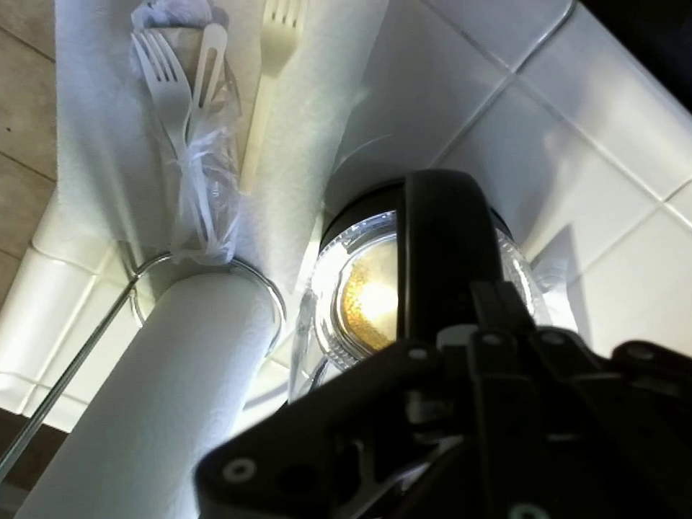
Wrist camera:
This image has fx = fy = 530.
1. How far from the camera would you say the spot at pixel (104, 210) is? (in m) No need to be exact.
0.39
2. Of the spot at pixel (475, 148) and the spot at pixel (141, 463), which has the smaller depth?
spot at pixel (141, 463)
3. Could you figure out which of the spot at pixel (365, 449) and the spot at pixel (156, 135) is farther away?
spot at pixel (156, 135)
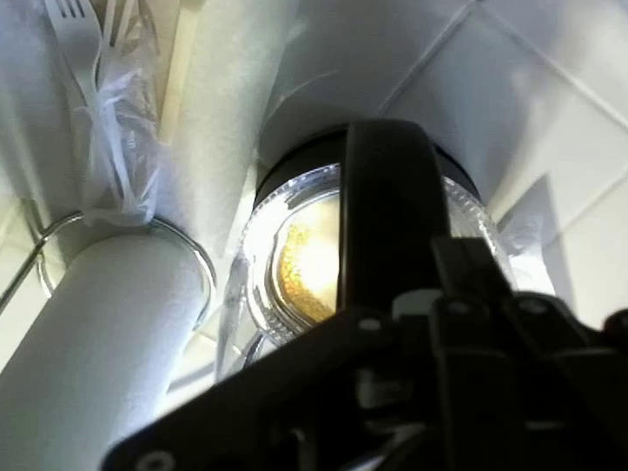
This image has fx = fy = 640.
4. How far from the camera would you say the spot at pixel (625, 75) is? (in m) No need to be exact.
0.36
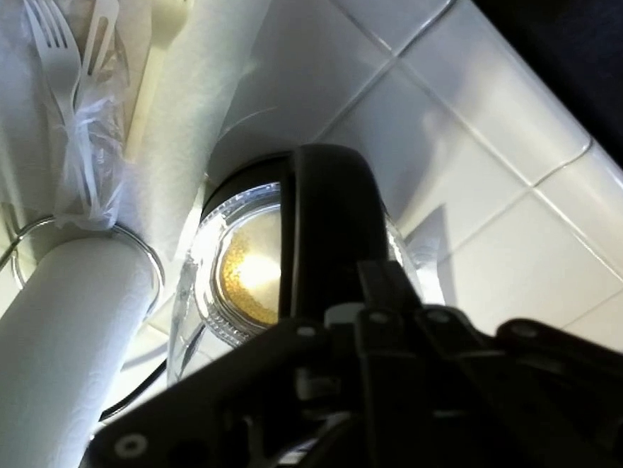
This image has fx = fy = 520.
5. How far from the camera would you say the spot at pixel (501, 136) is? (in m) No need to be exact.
0.38
